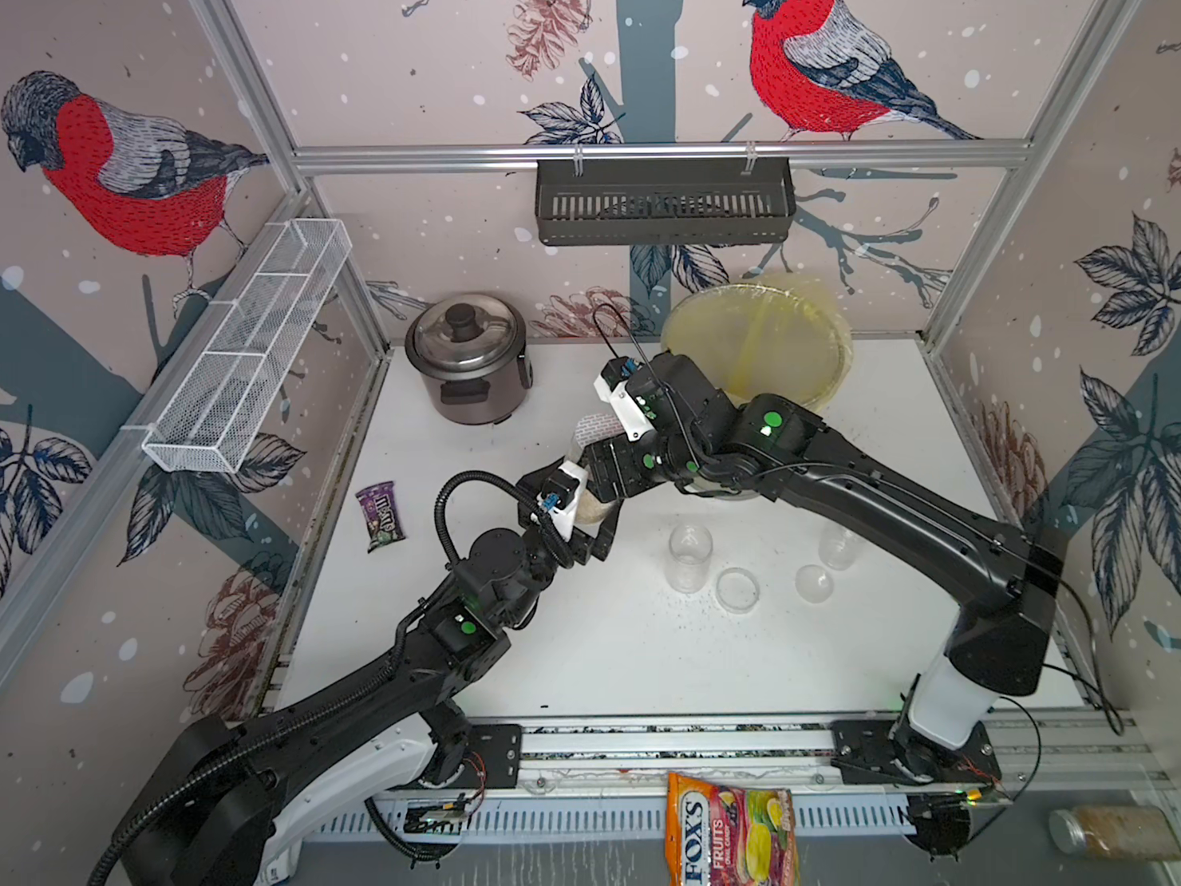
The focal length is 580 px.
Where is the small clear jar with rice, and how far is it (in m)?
(690, 543), 0.848 m
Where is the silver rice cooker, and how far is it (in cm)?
(468, 350), 99.4 cm
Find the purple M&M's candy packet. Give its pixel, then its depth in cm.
(383, 525), 95.0 cm
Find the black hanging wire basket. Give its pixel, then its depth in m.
(696, 201), 1.084 m
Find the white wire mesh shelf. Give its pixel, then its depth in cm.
(207, 424), 71.1 cm
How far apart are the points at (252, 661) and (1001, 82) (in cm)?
142.5
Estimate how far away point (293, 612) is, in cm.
92.4
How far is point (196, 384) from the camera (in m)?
0.708
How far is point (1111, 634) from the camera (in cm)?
80.8
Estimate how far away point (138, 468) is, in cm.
62.9
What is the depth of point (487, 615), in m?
0.594
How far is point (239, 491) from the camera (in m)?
0.852
